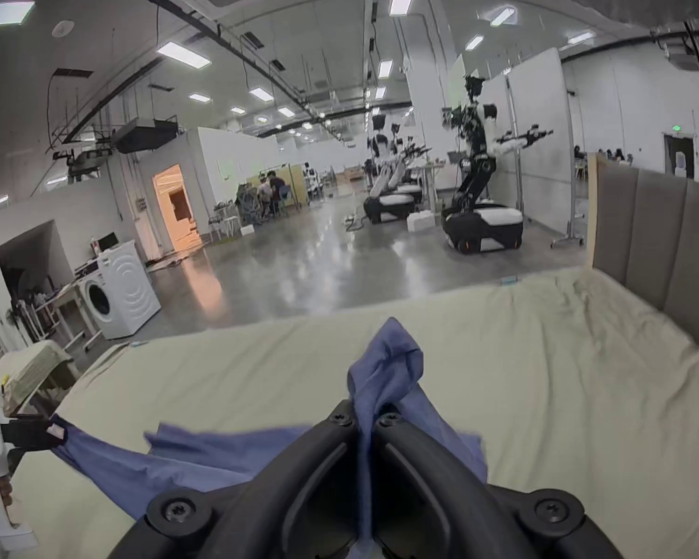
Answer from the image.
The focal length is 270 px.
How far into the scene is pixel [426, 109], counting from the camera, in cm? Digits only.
479.1

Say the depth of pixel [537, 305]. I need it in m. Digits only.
0.549

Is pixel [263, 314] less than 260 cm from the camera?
yep

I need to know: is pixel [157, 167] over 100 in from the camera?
yep

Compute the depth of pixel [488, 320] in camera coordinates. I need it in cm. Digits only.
55.2

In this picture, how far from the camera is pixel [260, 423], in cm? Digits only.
41.9

